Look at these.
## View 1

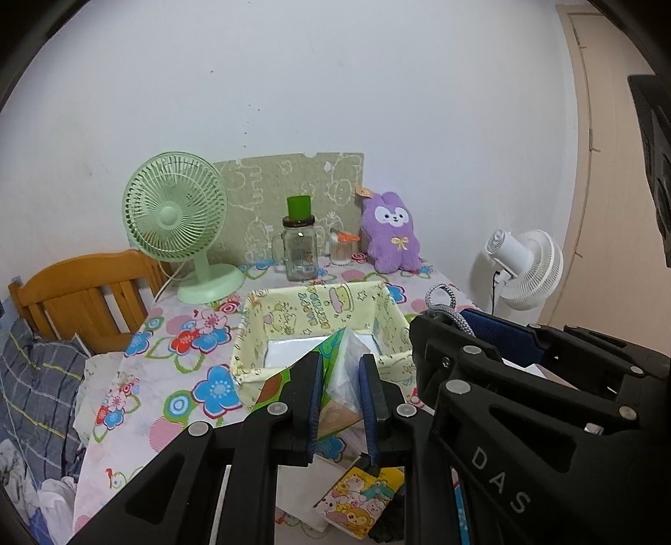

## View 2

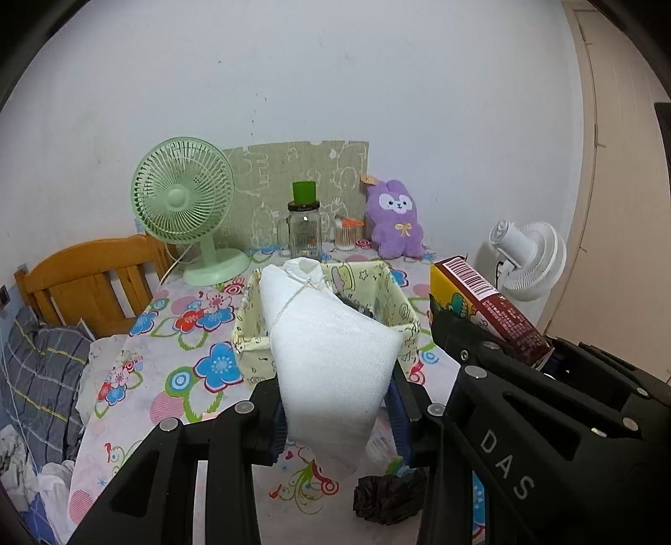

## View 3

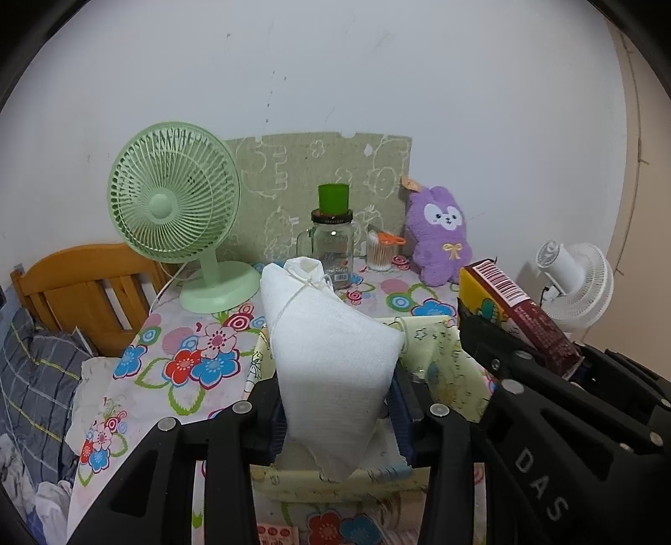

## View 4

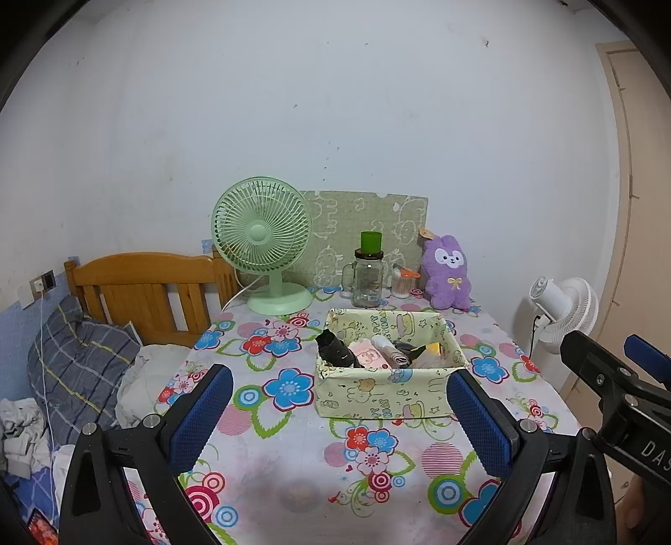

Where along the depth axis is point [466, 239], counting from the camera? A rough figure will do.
Approx. 73 cm
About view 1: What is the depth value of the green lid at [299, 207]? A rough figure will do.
Approx. 52 cm
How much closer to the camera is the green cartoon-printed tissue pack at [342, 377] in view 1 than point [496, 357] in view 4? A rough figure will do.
34 cm
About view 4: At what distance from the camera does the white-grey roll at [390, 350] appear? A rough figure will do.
Approx. 36 cm
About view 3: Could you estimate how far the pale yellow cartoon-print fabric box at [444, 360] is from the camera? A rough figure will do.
Approx. 25 cm
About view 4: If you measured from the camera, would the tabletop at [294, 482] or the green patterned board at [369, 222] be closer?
The tabletop
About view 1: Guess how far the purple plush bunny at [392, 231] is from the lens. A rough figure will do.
Approx. 60 cm
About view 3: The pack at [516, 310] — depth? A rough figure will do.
Approx. 9 cm
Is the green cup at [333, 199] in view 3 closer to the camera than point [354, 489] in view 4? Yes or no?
No
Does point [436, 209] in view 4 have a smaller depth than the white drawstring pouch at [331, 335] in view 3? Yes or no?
No
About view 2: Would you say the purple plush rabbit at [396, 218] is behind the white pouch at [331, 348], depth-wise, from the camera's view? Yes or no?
Yes
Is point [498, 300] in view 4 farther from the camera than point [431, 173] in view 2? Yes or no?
Yes
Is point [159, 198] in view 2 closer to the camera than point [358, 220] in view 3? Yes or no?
Yes
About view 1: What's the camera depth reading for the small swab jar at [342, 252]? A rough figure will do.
Approx. 64 cm
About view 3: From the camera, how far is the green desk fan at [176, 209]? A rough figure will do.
Approx. 28 cm
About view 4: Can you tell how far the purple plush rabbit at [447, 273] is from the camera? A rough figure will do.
Approx. 65 cm
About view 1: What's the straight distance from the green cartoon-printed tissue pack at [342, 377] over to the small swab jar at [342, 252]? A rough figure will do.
Approx. 55 cm
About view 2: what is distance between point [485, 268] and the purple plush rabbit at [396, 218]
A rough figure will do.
Approx. 53 cm
